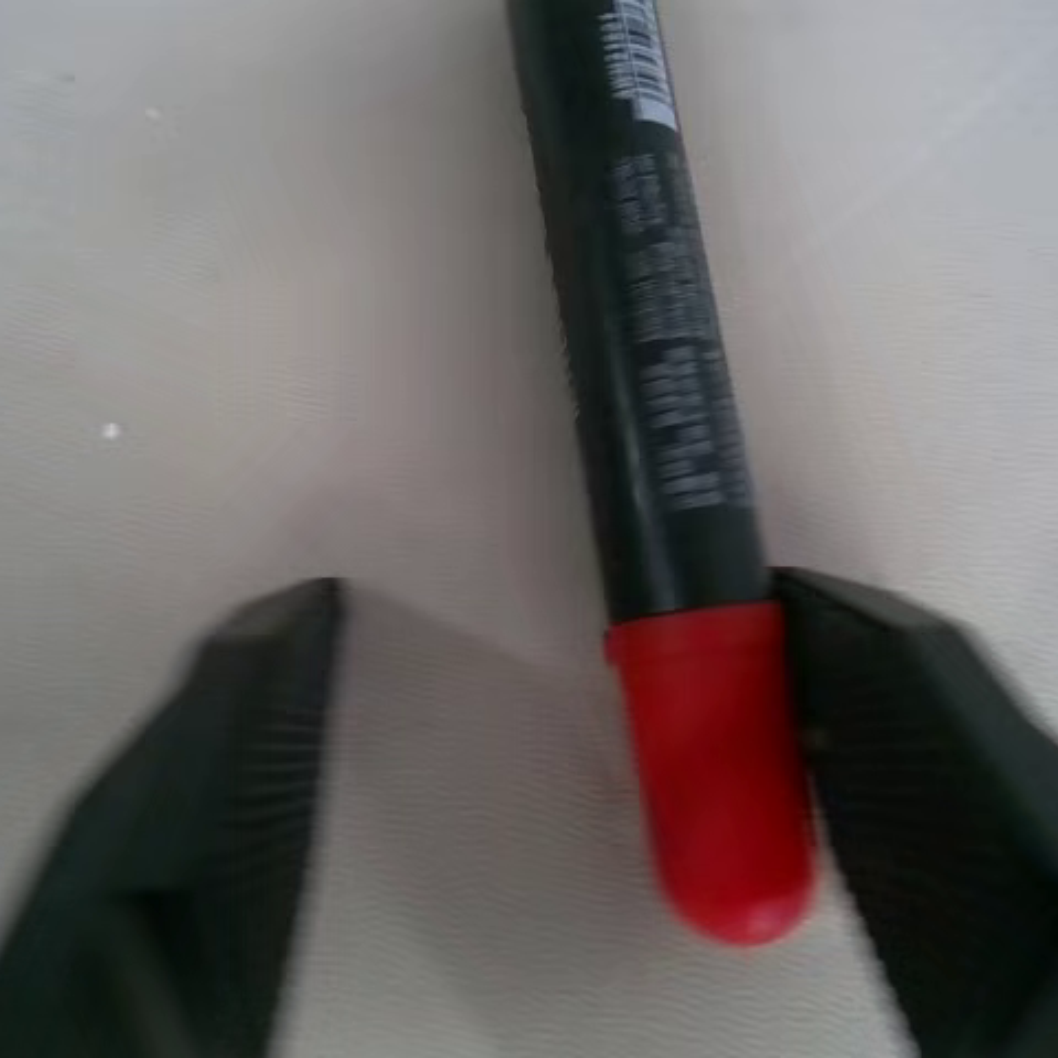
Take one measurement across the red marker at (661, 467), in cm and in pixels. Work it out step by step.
Actual span ≈ 1.7 cm
Edge pixels: (585, 480), (746, 453)
Span in pixels = √((746 - 585)² + (480 - 453)²) = 163 px
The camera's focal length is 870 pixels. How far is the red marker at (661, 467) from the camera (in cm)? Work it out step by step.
Distance from the camera = focal length · actual span / span in pixels = 870 · 1.7 / 163 = 9.1 cm
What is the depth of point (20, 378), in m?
0.10
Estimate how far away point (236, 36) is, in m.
0.11
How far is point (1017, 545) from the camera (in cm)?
10.3
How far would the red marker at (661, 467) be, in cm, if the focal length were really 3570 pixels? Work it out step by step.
Distance from the camera = focal length · actual span / span in pixels = 3570 · 1.7 / 163 = 37.2 cm
